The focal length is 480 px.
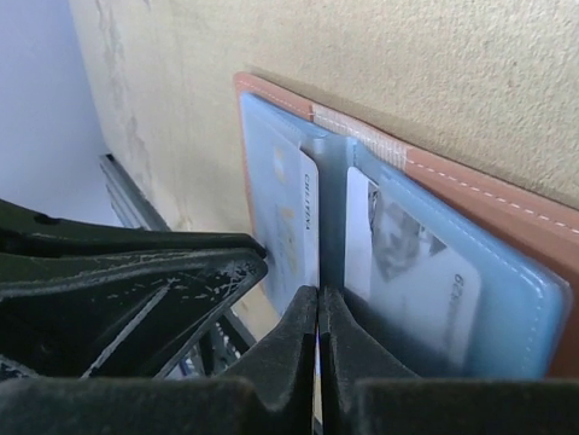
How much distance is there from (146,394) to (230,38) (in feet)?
0.586

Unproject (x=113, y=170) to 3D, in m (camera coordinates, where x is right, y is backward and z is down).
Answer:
(-0.221, -0.617, -0.058)

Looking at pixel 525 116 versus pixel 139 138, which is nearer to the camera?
pixel 525 116

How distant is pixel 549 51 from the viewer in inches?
3.06

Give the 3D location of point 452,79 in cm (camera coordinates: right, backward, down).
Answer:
(3.4, -9.8, -2.9)

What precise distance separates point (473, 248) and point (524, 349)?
0.021 meters

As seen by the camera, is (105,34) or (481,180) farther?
(105,34)

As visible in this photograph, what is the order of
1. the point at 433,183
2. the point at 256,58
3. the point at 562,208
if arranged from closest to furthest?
the point at 562,208, the point at 433,183, the point at 256,58

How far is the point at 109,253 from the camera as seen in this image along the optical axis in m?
0.178

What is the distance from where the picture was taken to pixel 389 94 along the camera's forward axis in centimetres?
11.7

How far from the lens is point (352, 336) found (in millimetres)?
98

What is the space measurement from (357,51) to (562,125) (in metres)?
0.060

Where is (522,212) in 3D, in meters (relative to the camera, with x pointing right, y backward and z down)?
(0.044, -0.087, -0.001)

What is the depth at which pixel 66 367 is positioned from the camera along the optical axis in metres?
0.168

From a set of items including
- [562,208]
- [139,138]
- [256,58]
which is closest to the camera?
[562,208]

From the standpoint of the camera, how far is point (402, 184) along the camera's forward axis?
106mm

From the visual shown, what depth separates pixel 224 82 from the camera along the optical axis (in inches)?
8.27

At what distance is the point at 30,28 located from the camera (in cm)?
56.4

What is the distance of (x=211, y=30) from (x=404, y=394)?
0.201 meters

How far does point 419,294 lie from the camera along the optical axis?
10.5 cm

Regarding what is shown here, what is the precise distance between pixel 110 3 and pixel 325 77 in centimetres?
29.3

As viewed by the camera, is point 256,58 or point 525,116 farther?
point 256,58

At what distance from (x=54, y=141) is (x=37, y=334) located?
1.693ft
